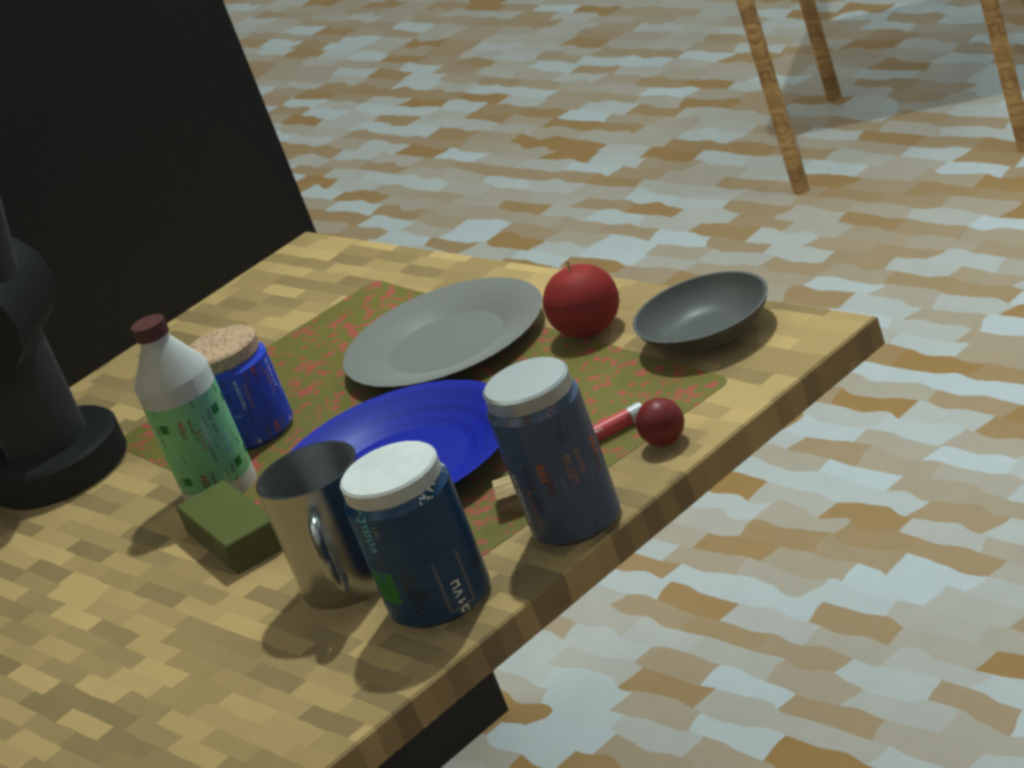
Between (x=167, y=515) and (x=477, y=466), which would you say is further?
(x=167, y=515)

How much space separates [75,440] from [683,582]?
104.7 cm

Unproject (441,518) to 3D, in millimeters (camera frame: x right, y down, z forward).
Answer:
(-52, 100, 1754)

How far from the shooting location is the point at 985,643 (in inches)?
106.65

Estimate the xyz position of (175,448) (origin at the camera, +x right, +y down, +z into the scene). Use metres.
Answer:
(-0.294, 0.056, 2.063)

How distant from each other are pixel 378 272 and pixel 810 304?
1304mm

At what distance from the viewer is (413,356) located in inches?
87.31

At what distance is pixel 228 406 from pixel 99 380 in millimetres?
336

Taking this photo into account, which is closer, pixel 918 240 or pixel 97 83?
pixel 97 83

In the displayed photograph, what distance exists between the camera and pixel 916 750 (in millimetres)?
2581

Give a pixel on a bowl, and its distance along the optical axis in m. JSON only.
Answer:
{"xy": [701, 311], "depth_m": 2.098}

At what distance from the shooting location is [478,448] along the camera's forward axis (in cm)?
200.1

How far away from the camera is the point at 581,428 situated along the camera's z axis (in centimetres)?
179.5

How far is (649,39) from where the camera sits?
4.89 m

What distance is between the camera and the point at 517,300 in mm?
2232

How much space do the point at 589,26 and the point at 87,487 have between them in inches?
120.57

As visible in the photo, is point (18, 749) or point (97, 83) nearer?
point (18, 749)

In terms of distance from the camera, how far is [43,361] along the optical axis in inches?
86.20
